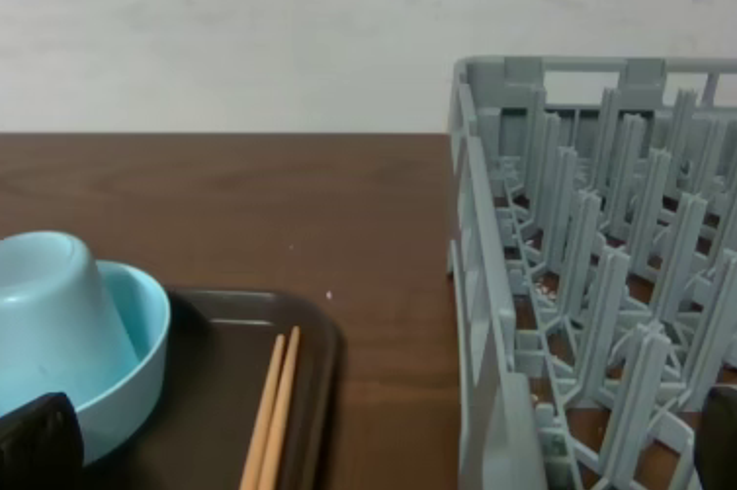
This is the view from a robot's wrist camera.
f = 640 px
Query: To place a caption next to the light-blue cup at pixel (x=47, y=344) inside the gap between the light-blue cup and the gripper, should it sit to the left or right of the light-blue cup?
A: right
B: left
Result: A: right
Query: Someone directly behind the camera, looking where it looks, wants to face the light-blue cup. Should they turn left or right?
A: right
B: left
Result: B: left
